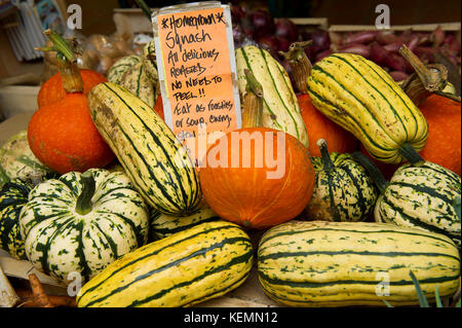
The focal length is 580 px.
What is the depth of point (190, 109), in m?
0.705
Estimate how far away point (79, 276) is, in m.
0.596
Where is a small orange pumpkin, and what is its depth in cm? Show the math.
Location: (257, 172)
Opposite edges: (246, 71), (265, 227)
Size in pixels = √((265 - 246)² + (227 - 71)²) = 157 px
True size ≈ 15.9 cm
Distance = focal length × true size / size in pixels = 580 × 15.9 / 157 = 58.7 cm
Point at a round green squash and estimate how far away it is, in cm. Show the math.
Location: (82, 222)
Opposite edges: (25, 243), (144, 202)
Size in pixels = √((144 - 25)² + (243 - 202)²) = 126 px
True size ≈ 13.2 cm
Distance = focal length × true size / size in pixels = 580 × 13.2 / 126 = 60.8 cm
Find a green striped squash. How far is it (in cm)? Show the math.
Location: (176, 270)
Opposite edges: (77, 299), (252, 248)
Size in pixels = √((252 - 77)² + (299 - 248)²) = 182 px
True size ≈ 17.8 cm
Distance = focal length × true size / size in pixels = 580 × 17.8 / 182 = 56.7 cm
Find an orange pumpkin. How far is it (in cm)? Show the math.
Location: (68, 124)
Opposite edges: (56, 34), (72, 170)
Size in pixels = √((72 - 56)² + (170 - 34)²) = 137 px
True size ≈ 16.4 cm
Distance = focal length × true size / size in pixels = 580 × 16.4 / 137 = 69.4 cm
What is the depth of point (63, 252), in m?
0.586
